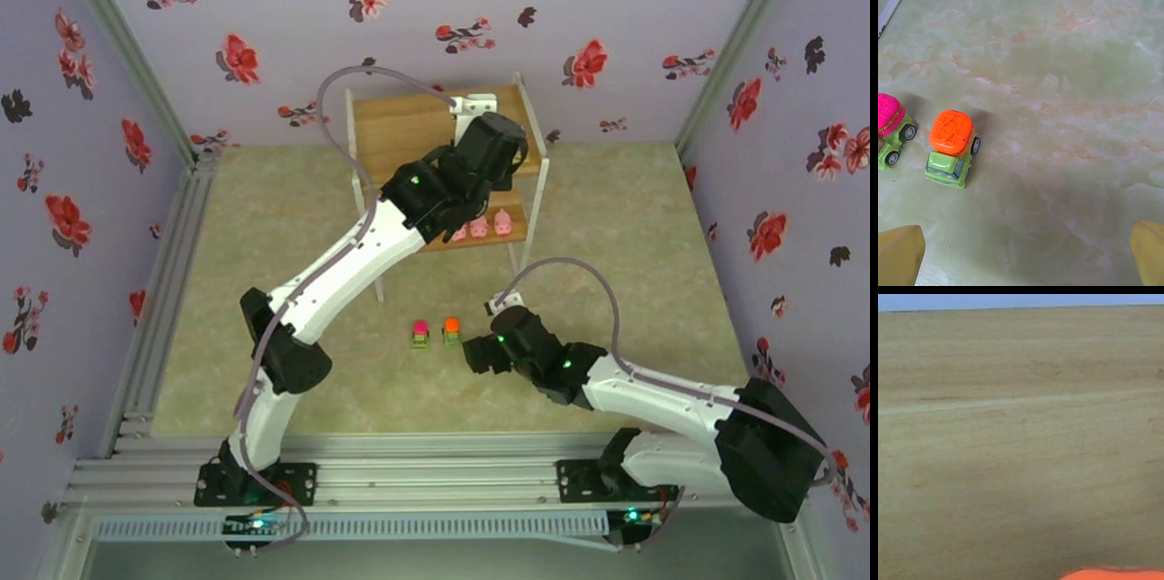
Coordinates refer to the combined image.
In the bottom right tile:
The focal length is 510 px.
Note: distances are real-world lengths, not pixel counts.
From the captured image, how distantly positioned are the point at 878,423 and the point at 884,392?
0.044ft

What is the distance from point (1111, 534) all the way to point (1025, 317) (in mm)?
99

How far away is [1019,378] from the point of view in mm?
172

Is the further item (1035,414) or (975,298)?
(975,298)

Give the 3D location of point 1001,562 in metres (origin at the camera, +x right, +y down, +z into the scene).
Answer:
(-0.005, 0.030, 0.123)

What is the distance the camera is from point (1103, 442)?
0.152 metres

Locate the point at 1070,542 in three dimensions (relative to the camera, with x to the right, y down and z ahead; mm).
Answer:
(12, 27, 127)

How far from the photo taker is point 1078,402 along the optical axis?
16.4cm

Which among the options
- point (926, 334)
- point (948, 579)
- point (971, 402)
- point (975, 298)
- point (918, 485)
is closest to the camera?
point (948, 579)

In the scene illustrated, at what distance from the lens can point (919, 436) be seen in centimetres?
15.3

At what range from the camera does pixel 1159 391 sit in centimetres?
16.9

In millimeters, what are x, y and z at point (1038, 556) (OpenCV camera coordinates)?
(4, 29, 124)

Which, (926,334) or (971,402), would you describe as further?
(926,334)

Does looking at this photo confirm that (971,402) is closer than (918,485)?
No

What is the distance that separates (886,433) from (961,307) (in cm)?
31.0

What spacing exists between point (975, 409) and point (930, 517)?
0.042 metres

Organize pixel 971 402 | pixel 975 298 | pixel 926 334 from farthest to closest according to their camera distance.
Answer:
pixel 975 298, pixel 926 334, pixel 971 402

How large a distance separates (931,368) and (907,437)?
0.104 ft

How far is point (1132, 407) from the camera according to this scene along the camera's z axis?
0.163 m

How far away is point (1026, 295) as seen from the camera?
0.438m

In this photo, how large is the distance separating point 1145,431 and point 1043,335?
0.056 m

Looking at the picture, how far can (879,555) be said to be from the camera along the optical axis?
12.5 centimetres

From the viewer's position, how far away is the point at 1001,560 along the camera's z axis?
12.4cm
